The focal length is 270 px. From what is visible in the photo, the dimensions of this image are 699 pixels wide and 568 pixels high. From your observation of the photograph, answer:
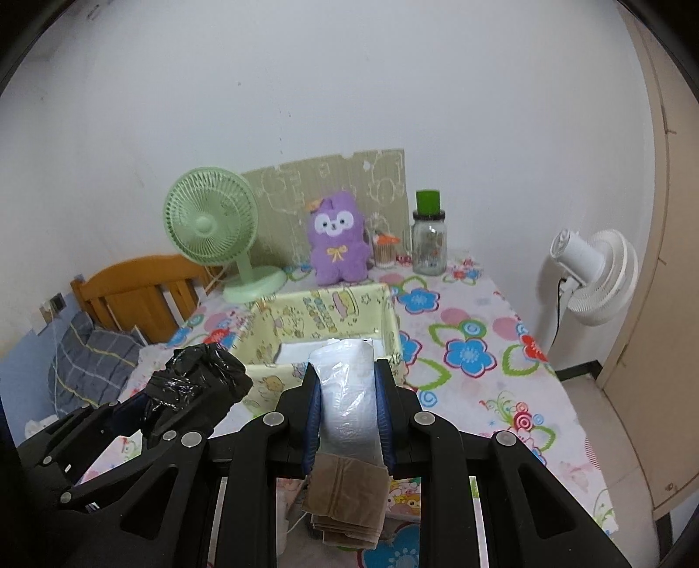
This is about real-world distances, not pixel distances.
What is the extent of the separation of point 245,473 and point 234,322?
1.723ft

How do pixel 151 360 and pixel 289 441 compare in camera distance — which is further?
pixel 151 360

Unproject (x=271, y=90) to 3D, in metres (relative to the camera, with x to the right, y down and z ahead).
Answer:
(-0.188, -0.517, 0.500)

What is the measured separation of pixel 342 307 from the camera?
392mm

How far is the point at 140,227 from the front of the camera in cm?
68.8

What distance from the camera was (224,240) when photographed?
0.49 meters

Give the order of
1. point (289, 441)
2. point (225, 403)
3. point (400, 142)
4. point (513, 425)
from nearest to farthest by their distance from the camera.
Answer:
point (289, 441)
point (225, 403)
point (513, 425)
point (400, 142)

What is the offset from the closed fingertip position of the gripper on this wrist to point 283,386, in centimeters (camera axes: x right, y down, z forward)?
(-6.9, 5.5, 14.1)

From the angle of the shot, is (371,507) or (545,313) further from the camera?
(545,313)

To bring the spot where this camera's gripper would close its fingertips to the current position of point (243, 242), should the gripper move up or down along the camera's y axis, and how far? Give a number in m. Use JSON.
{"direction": "up", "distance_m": 0.153}

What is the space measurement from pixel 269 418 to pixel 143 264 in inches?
37.56

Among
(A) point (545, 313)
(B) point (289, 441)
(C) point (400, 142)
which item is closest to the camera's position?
(B) point (289, 441)

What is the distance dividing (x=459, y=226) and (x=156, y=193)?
35.57 inches

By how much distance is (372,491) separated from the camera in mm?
81

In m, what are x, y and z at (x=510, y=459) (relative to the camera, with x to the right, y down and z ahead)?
(0.044, 0.043, 0.053)

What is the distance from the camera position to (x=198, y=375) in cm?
13.2

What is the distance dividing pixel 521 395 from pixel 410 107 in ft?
2.08

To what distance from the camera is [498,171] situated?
0.57m

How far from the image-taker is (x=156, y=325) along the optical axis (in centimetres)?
86.4

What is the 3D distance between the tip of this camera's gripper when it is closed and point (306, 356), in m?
0.28

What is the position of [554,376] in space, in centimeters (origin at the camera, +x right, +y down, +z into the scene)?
(29.3, 11.0, 28.6)

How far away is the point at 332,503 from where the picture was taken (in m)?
0.08

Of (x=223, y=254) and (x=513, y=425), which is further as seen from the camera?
(x=223, y=254)

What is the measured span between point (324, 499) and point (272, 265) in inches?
28.73

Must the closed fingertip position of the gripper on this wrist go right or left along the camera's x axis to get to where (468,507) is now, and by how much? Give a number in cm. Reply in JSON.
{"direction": "right", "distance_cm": 2.5}

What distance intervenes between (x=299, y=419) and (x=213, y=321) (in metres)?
0.55

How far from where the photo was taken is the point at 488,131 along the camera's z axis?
519mm
